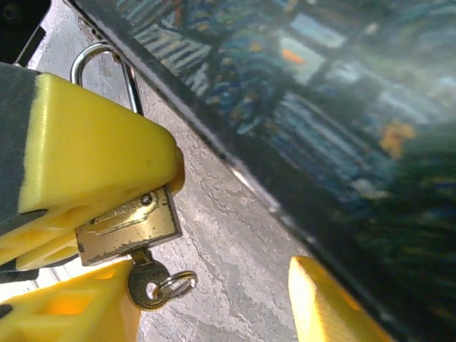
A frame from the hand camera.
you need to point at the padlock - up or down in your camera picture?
up
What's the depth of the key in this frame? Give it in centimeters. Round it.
9 centimeters
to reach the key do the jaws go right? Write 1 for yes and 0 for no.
0
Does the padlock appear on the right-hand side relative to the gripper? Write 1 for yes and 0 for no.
0
